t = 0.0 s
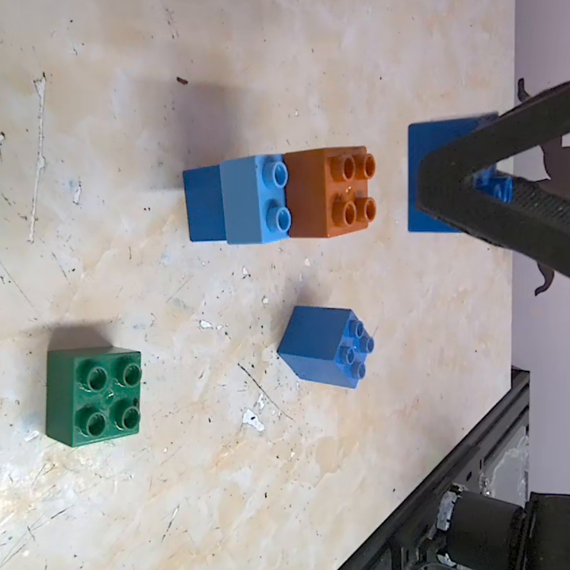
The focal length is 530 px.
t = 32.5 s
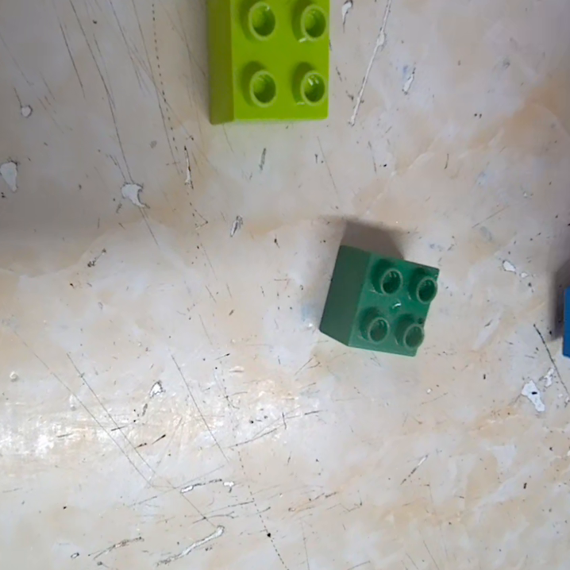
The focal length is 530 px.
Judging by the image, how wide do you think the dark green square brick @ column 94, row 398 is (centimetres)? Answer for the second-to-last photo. Best guess: 3.6 cm.
